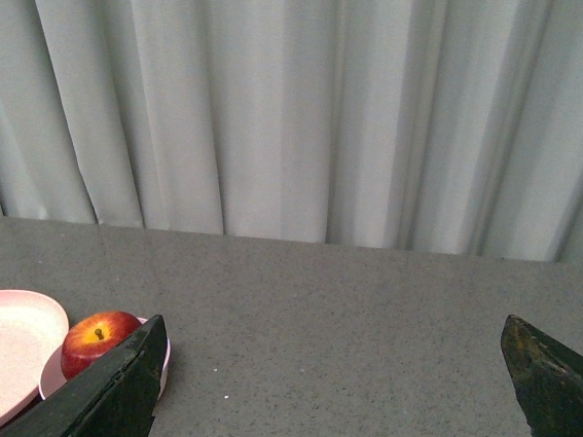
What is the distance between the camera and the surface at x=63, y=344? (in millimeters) 380 millimetres
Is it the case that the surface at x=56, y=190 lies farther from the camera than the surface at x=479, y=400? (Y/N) Y
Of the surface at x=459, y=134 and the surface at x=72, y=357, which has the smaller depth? the surface at x=72, y=357
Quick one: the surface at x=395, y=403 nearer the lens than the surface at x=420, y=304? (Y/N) Y
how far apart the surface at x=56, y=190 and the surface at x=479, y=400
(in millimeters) 695 millimetres
